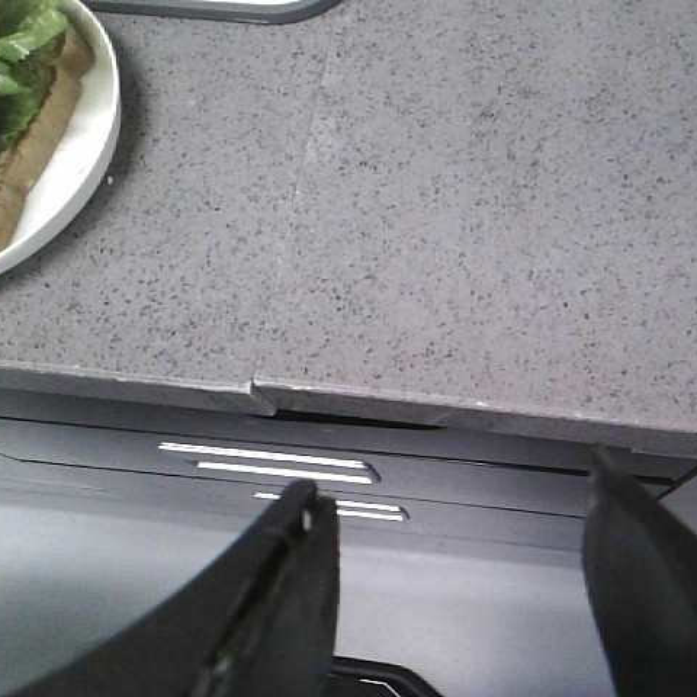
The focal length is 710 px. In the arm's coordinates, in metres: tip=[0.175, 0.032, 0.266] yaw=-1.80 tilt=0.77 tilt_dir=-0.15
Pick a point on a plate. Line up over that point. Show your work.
Plate: pixel (77, 166)
Spot straight below the gripper: (512, 632)
Gap right in the picture ≈ -0.186 m
Gap up in the picture ≈ 0.191 m
Picture right, in the arm's axes = (cos(yaw), sin(yaw)) = (cos(-1.80), sin(-1.80)) = (-0.227, -0.974)
Picture up, in the arm's axes = (-sin(yaw), cos(yaw)) = (0.974, -0.227)
Move = gap right × picture right + gap up × picture up = -0.186 × (-0.227, -0.974) + 0.191 × (0.974, -0.227) = (0.228, 0.138) m
New position = tip + move = (0.175, 0.032) + (0.228, 0.138) = (0.403, 0.170) m
Distance to move = √(0.228² + 0.138²) = 0.267 m
Lined up before moving (within 0.02 m)? 0.267 ≥ 0.02, so no
